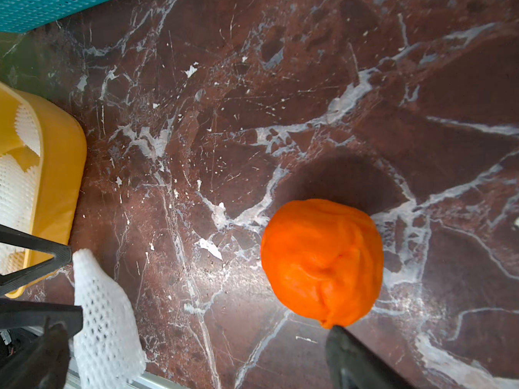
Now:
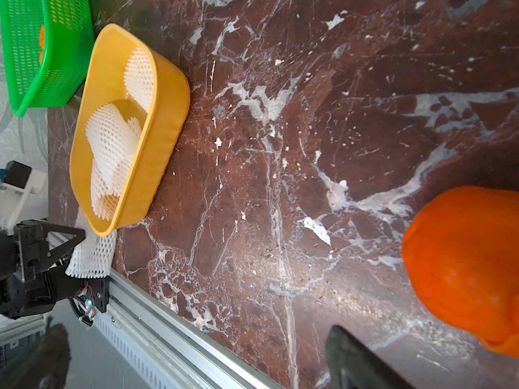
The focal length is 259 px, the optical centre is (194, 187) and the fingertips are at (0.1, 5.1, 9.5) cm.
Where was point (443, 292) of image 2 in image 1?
[284, 292]
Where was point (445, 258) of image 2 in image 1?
[280, 266]
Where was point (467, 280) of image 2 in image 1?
[294, 281]
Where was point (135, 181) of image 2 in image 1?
[39, 232]
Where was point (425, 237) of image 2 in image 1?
[269, 249]
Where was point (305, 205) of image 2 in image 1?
[197, 228]
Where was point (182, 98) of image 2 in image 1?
[76, 143]
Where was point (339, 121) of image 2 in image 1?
[209, 153]
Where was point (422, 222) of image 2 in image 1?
[266, 235]
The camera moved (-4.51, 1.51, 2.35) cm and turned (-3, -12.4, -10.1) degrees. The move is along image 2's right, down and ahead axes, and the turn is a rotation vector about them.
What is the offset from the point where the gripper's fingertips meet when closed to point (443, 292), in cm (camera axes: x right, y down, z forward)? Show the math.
Match in image 1: (284, 292)
Lens distortion: small
Without the rotation = (284, 292) rotated by (3, 12.4, 10.1) degrees = (329, 306)
Parallax in x = 329 - 443 = -114 px
Pixels from centre = 329 - 194 = 135 px
Depth = (focal length × move right - pixels from centre × move ahead) / parallax = (259 × (-4.51) - 135 × 2.35) / (-114) = (-1168.09 - 317.25) / (-114) = -1485.34 / (-114) = 13.0 cm
Right of the camera ≈ 12.5 cm
Down from the camera ≈ 5.0 cm
Offset = (right, down, depth) - fingertips = (12.5, 5.0, 13.0) - (0.1, 5.1, 9.5) = (12.4, -0.1, 3.5) cm
If I closed now, would that point be between the fingertips? no
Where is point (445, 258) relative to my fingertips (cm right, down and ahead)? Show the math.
Match in image 1: (280, 266)
Lens distortion: small
Without the rotation = (280, 266) rotated by (3, 12.4, 10.1) degrees = (330, 278)
Parallax in x = 330 - 445 = -115 px
Pixels from centre = 330 - 194 = 136 px
Depth = (focal length × move right - pixels from centre × move ahead) / parallax = (259 × (-4.51) - 136 × 2.35) / (-115) = (-1168.09 - 319.6) / (-115) = -1487.69 / (-115) = 12.9 cm
Right of the camera ≈ 12.5 cm
Down from the camera ≈ 3.3 cm
Offset = (right, down, depth) - fingertips = (12.5, 3.3, 12.9) - (0.1, 5.1, 9.5) = (12.4, -1.8, 3.4) cm
If I closed now, would that point be between the fingertips? no
